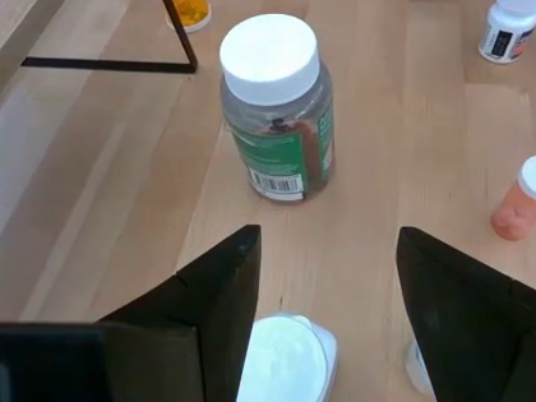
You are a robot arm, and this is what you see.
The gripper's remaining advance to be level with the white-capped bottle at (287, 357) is 34 mm.
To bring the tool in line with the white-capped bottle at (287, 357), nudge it left.
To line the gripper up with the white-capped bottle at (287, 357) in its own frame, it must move 69 mm down.
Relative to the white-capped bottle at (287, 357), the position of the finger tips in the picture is higher.
